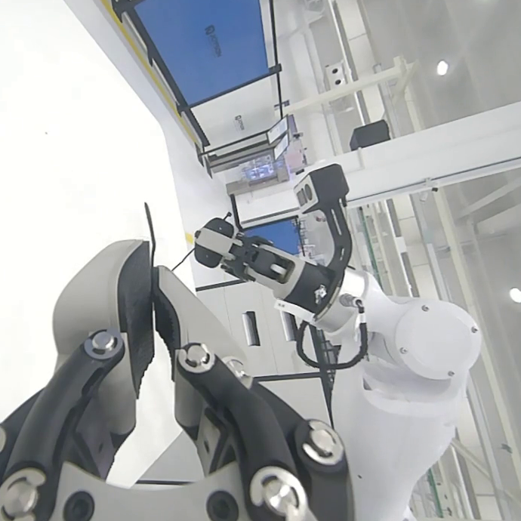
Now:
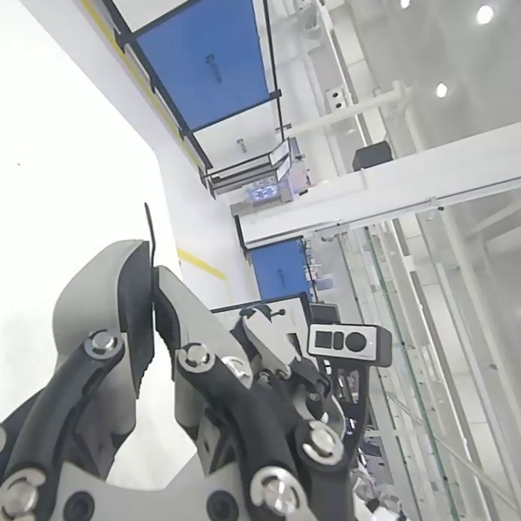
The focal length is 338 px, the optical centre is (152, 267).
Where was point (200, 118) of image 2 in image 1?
[198, 93]
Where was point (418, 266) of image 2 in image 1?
[409, 247]
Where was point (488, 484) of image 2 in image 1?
[464, 454]
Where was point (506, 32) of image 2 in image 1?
[511, 6]
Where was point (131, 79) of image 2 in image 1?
[129, 51]
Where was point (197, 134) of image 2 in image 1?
[195, 110]
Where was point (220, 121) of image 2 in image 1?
[218, 97]
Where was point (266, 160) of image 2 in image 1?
[264, 138]
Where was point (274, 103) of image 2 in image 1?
[273, 78]
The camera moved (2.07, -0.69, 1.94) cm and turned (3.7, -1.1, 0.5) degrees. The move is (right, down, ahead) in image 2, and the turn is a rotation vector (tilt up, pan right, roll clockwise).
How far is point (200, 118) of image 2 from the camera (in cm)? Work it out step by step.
In image 1: (198, 93)
Lens distortion: small
Without the rotation = (198, 93) rotated by (-3.7, 1.1, -0.5) degrees = (202, 119)
Disparity in x = 202 − 200 = 2 px, too small to triangulate
Depth by eye ≈ 326.4 cm
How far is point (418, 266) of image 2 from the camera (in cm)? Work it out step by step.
In image 1: (409, 247)
Lens distortion: small
Without the rotation = (409, 247) rotated by (-3.7, 1.1, -0.5) degrees = (419, 266)
Disparity in x = 419 − 418 = 1 px, too small to triangulate
Depth by eye ≈ 478.4 cm
